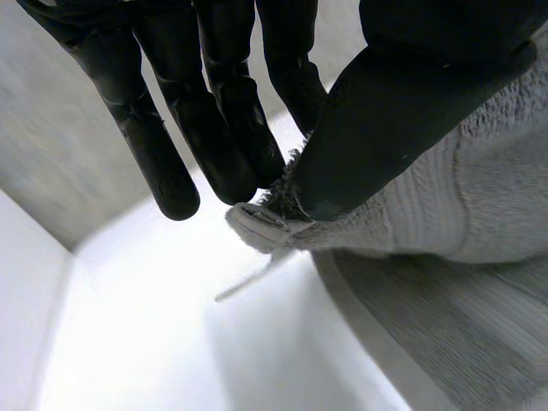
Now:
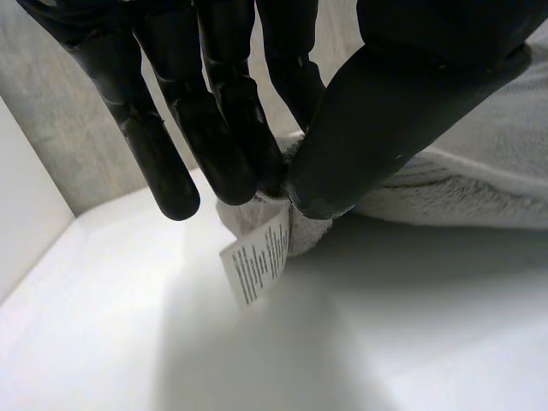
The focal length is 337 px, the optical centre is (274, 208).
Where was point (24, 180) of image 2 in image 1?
[20, 237]
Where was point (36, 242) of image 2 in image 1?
[50, 289]
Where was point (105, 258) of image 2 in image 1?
[122, 293]
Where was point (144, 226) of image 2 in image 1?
[143, 256]
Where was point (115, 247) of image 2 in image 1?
[125, 281]
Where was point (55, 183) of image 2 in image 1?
[44, 228]
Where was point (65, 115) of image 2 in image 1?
[37, 165]
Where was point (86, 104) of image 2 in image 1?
[54, 151]
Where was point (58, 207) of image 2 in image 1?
[55, 250]
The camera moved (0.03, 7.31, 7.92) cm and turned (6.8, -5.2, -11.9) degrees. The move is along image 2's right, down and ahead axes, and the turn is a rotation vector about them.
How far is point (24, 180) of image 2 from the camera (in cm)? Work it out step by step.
Same point in image 1: (20, 237)
Lens distortion: small
Corrected for the turn = (20, 237) rotated by (-6.8, 5.2, 11.9) degrees = (59, 227)
Shift in y = 227 - 180 = 47 px
Pixels from centre = 227 - 208 = 19 px
Depth = (focal length * move down - pixels from centre * move ahead) / shift = (337 * 7.31 - 19 * 7.92) / 47 = (2463.47 - 150.48) / 47 = 2312.99 / 47 = 49.2 cm
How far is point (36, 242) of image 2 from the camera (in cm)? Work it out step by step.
Same point in image 1: (50, 289)
Lens distortion: small
Corrected for the turn = (50, 289) rotated by (-6.8, 5.2, 11.9) degrees = (71, 282)
Shift in y = 282 - 242 = 40 px
Pixels from centre = 282 - 208 = 74 px
Depth = (focal length * move down - pixels from centre * move ahead) / shift = (337 * 7.31 - 74 * 7.92) / 40 = (2463.47 - 586.08) / 40 = 1877.39 / 40 = 46.9 cm
